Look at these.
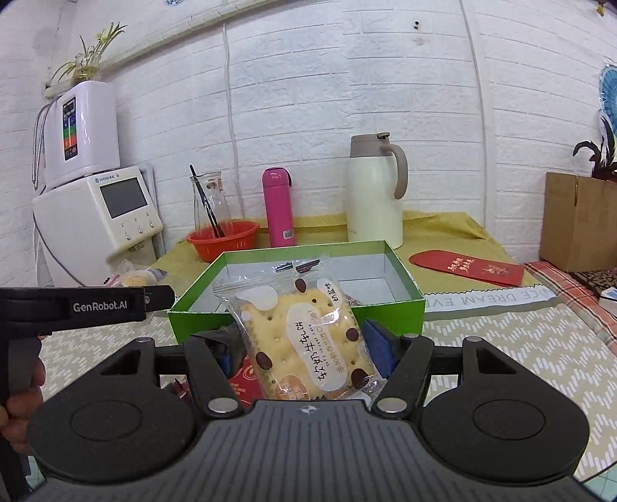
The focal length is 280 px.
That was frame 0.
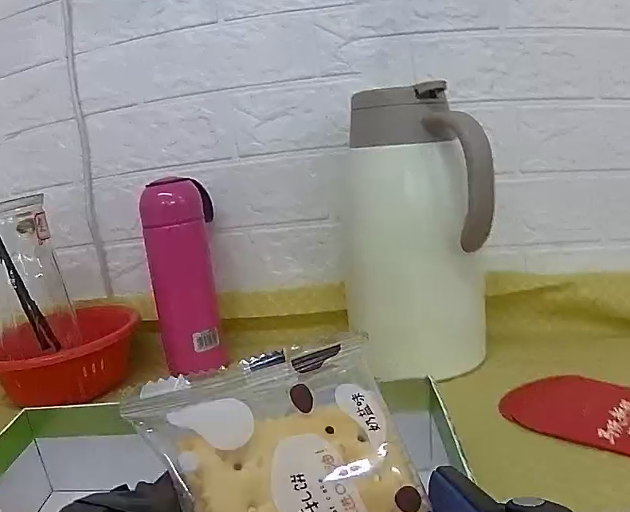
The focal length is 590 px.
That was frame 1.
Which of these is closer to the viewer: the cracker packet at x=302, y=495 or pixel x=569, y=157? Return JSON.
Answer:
{"value": "cracker packet at x=302, y=495"}
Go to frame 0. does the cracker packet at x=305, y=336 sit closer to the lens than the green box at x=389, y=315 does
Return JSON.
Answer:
{"value": true}
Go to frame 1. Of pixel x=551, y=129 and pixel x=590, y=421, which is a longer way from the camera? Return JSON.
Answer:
{"value": "pixel x=551, y=129"}
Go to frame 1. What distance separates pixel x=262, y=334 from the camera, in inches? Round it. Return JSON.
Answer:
{"value_in": 25}
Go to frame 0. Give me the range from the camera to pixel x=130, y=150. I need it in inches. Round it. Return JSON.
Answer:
{"value_in": 30}
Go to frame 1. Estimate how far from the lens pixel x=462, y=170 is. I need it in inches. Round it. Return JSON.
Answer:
{"value_in": 20}
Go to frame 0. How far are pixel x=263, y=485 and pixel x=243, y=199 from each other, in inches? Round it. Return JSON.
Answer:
{"value_in": 31}
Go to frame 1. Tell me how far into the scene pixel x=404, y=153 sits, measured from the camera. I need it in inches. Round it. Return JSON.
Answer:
{"value_in": 19}
